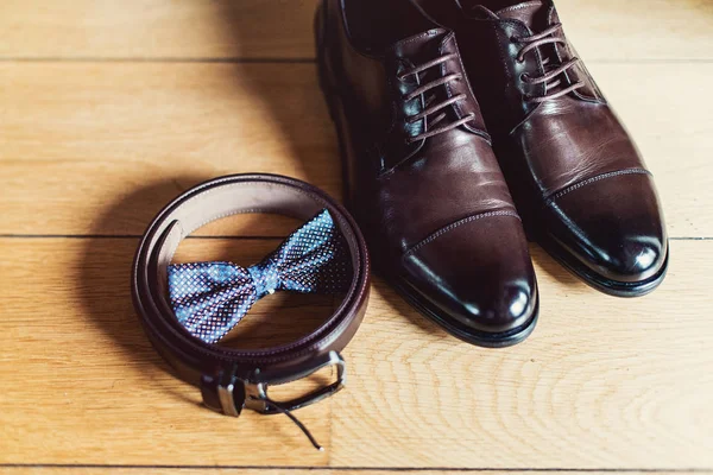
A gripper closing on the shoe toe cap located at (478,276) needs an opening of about 3.1 in.
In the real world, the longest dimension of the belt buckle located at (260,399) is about 3.0 in.
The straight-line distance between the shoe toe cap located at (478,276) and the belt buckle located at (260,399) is 5.7 in.
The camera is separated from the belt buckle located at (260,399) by 22.0 in.
